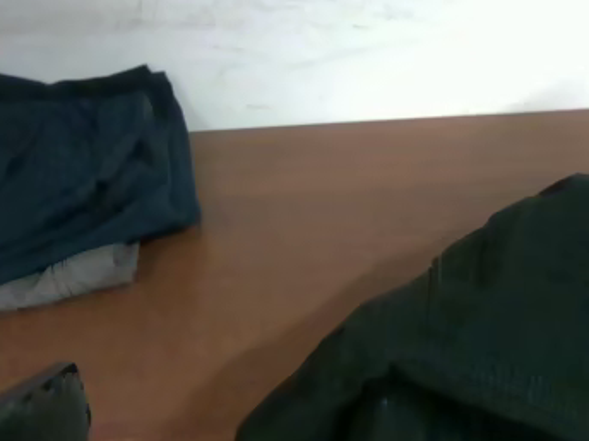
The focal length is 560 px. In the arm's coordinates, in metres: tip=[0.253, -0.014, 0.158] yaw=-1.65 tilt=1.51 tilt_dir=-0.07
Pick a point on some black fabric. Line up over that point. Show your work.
Black fabric: at (7, 176)
Going straight down, the gripper lands: below the picture
Error right in the picture ≈ -0.286 m
Error up in the picture ≈ 0.319 m
Picture right, in the arm's axes = (cos(yaw), sin(yaw)) = (cos(-1.65), sin(-1.65)) = (-0.079, -0.997)
Picture up, in the arm's axes = (-sin(yaw), cos(yaw)) = (0.997, -0.079)
Move = error right × picture right + error up × picture up = -0.286 × (-0.079, -0.997) + 0.319 × (0.997, -0.079) = (0.341, 0.260) m
Target = tip + move = (0.253, -0.014) + (0.341, 0.260) = (0.594, 0.246) m
Distance to move = √(0.341² + 0.260²) = 0.429 m
Lined up before the move (within 0.02 m)? 0.429 ≥ 0.02, so no
